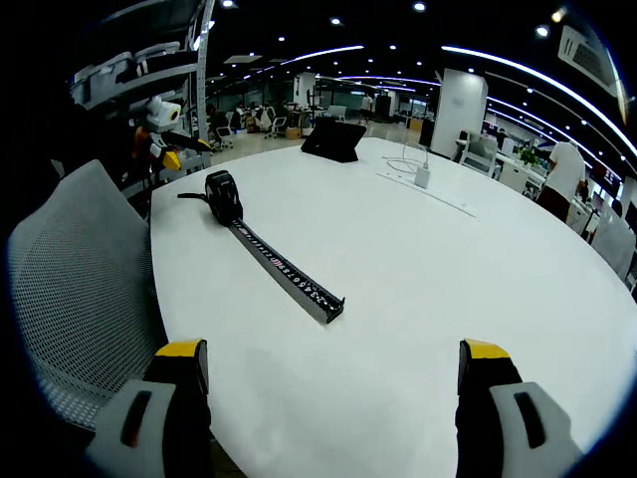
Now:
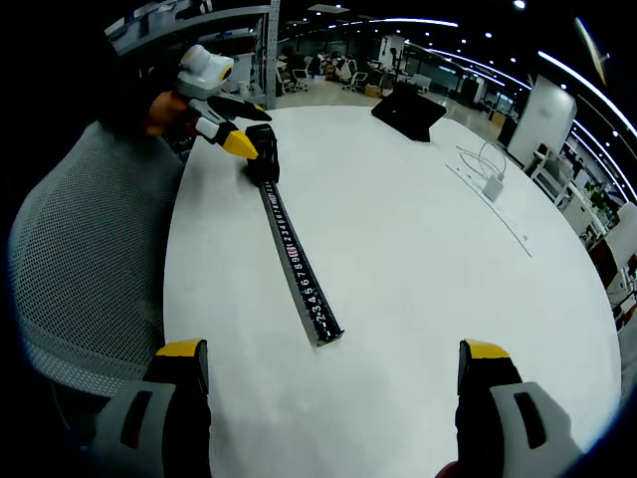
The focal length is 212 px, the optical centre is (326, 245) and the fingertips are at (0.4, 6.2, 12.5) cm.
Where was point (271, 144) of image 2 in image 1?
[232, 186]
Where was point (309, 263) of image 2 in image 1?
[294, 266]
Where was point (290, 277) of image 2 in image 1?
[282, 279]
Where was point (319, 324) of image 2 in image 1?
[322, 304]
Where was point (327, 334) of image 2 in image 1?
[331, 309]
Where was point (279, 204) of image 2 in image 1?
[251, 234]
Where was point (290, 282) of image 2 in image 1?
[282, 283]
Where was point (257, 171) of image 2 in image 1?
[223, 211]
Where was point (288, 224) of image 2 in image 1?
[264, 245]
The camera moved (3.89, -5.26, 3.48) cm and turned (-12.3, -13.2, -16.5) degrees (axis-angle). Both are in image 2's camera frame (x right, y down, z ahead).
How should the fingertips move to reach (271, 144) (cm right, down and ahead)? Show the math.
Match in image 1: (232, 186)
Lens distortion: too large to triangulate
Depth by eye ≈ 27.5 cm
Right of the camera ≈ -8.1 cm
Down from the camera ≈ -14.6 cm
Offset = (right, down, depth) - fingertips = (-8.1, -14.6, 27.5) - (0.4, 6.2, 12.5) = (-8.5, -20.8, 15.0) cm
Between the fingers? no
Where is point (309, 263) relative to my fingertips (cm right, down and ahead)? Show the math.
Match in image 1: (294, 266)
Lens distortion: small
Corrected for the turn = (294, 266) rotated by (12.3, 13.2, 16.5) degrees = (345, 218)
Shift in y = 218 - 263 = -45 px
Pixels from centre = 218 - 245 = -27 px
Depth = (focal length · move down - pixels from centre · move ahead) / shift = (212 · (-5.26) - (-27) · 3.48) / (-45) = (-1115.12 - (-93.96)) / (-45) = -1021.16 / (-45) = 22.7 cm
Right of the camera = (x - centre x) · depth / focal length = (309 - 326) · 22.7 / 212 = -1.8 cm
Down from the camera = (y - centre y) · depth / focal length = (263 - 245) · 22.7 / 212 = 1.9 cm
Offset = (right, down, depth) - fingertips = (-1.8, 1.9, 22.7) - (0.4, 6.2, 12.5) = (-2.2, -4.3, 10.2) cm
Between the fingers? no
